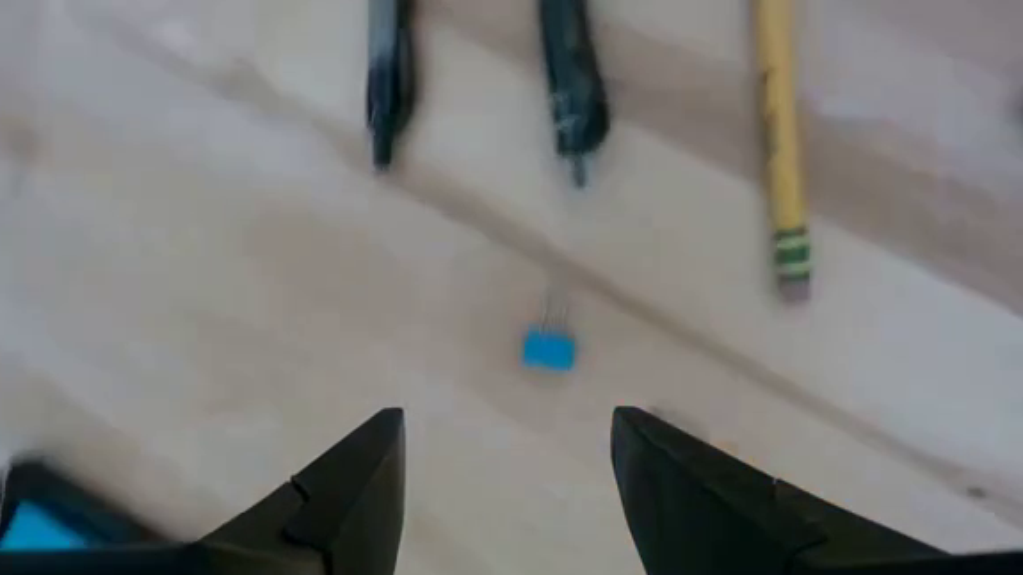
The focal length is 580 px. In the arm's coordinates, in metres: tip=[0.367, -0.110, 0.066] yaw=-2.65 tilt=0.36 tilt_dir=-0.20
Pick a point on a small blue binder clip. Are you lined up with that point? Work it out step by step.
Small blue binder clip: pixel (548, 349)
Going straight down, the gripper lands at: (555, 363)
Offset right in the image ≈ -0.002 m
Offset up in the image ≈ 0.005 m
Image right, in the arm's axes = (cos(yaw), sin(yaw)) = (cos(-2.65), sin(-2.65)) = (-0.882, -0.472)
Image up, in the arm's axes = (-sin(yaw), cos(yaw)) = (0.472, -0.882)
Move = offset right × image right + offset up × image up = -0.002 × (-0.882, -0.472) + 0.005 × (0.472, -0.882) = (0.004, -0.003) m
Goal = tip + move = (0.367, -0.110) + (0.004, -0.003) = (0.371, -0.113) m
Distance to move = √(0.004² + (-0.003)²) = 0.005 m
Lined up (within 0.02 m)? 0.005 < 0.02, so yes
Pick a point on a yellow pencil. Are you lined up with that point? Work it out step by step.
Yellow pencil: pixel (781, 145)
Going straight down, the gripper lands at: (555, 363)
Offset right in the image ≈ 0.058 m
Offset up in the image ≈ 0.061 m
Image right, in the arm's axes = (cos(yaw), sin(yaw)) = (cos(-2.65), sin(-2.65)) = (-0.882, -0.472)
Image up, in the arm's axes = (-sin(yaw), cos(yaw)) = (0.472, -0.882)
Move = offset right × image right + offset up × image up = 0.058 × (-0.882, -0.472) + 0.061 × (0.472, -0.882) = (-0.022, -0.081) m
Goal = tip + move = (0.367, -0.110) + (-0.022, -0.081) = (0.345, -0.191) m
Distance to move = √((-0.022)² + (-0.081)²) = 0.084 m
Lined up (within 0.02 m)? 0.084 ≥ 0.02, so no
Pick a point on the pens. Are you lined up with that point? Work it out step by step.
Pens: pixel (388, 72)
Going straight down, the gripper lands at: (555, 363)
Offset right in the image ≈ -0.049 m
Offset up in the image ≈ 0.086 m
Image right, in the arm's axes = (cos(yaw), sin(yaw)) = (cos(-2.65), sin(-2.65)) = (-0.882, -0.472)
Image up, in the arm's axes = (-sin(yaw), cos(yaw)) = (0.472, -0.882)
Move = offset right × image right + offset up × image up = -0.049 × (-0.882, -0.472) + 0.086 × (0.472, -0.882) = (0.084, -0.053) m
Goal = tip + move = (0.367, -0.110) + (0.084, -0.053) = (0.451, -0.163) m
Distance to move = √(0.084² + (-0.053)²) = 0.099 m
Lined up (within 0.02 m)? 0.099 ≥ 0.02, so no
